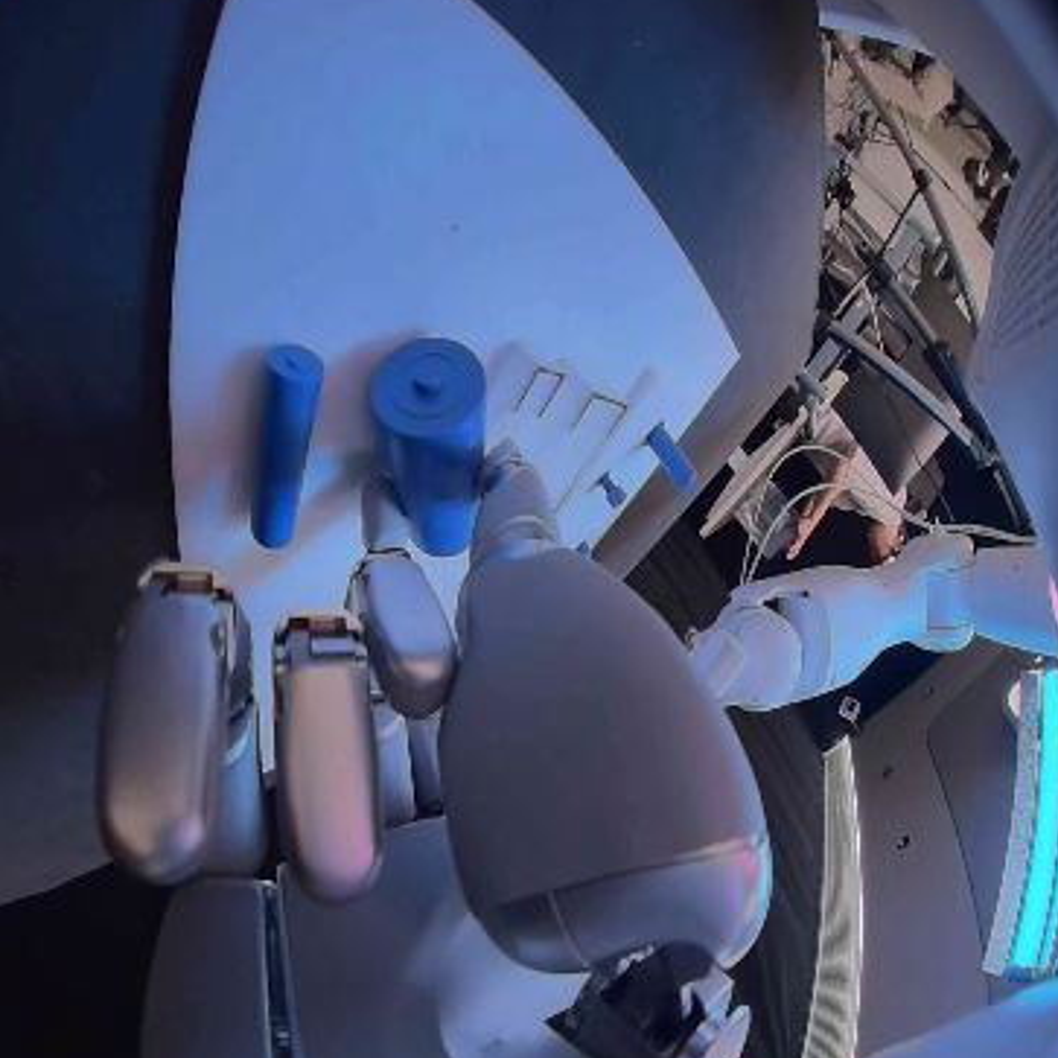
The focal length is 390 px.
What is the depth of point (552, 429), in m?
0.163
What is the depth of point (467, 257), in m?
0.098
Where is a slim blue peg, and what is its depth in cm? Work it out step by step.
Pixel: (284, 438)
Endpoints: (276, 547), (297, 347)
Span in pixels = sqrt((297 - 276)^2 + (547 - 347)^2) = 201 px
Actual span ≈ 4.9 cm
Distance from the camera = focal length * actual span / span in pixels = 390 * 4.9 / 201 = 9.5 cm
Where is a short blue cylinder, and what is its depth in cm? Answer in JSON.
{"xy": [426, 438], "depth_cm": 9.8}
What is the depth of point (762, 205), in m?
0.151
